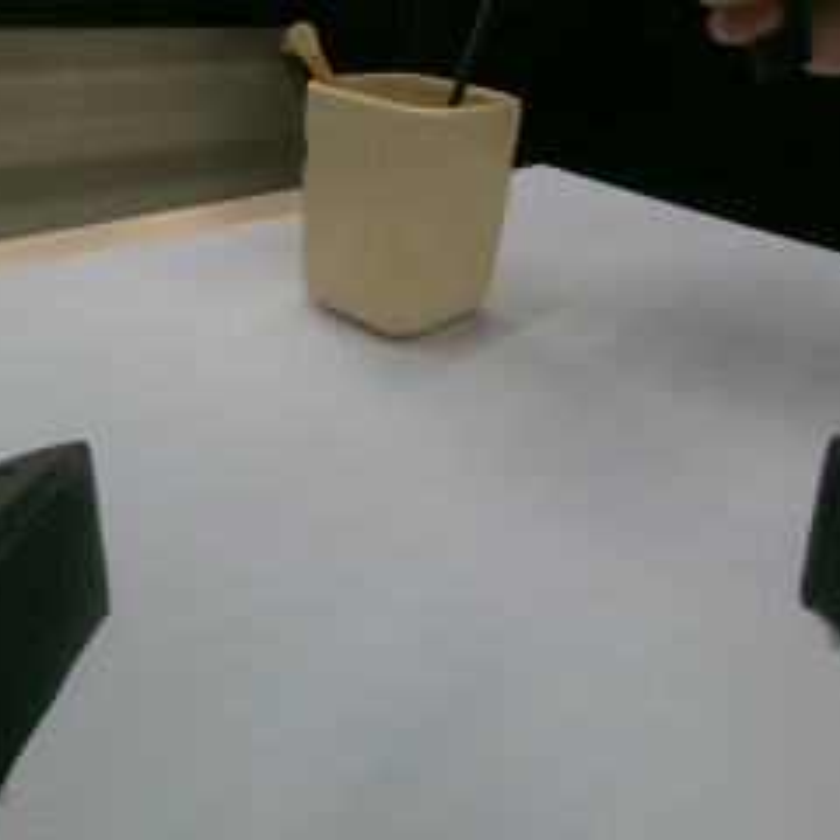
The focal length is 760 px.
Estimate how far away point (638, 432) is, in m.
0.325
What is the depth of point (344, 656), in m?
0.211
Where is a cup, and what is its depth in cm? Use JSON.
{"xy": [407, 201], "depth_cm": 33.4}
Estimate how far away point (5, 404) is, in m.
0.302
